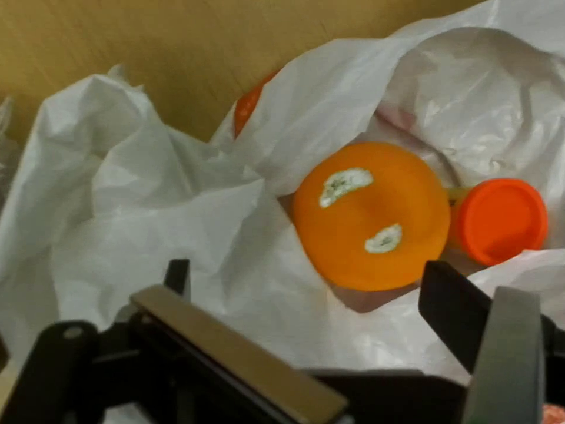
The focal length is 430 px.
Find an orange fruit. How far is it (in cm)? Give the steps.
Pixel: (372, 233)
Edges: (331, 155), (415, 281)
Span in pixels = sqrt((415 - 331)^2 + (281 - 155)^2) = 151 px
Actual span ≈ 7.3 cm
Distance = focal length * actual span / span in pixels = 430 * 7.3 / 151 = 20.8 cm
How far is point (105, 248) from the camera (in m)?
0.199
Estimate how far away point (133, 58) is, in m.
0.256
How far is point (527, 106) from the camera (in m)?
0.260
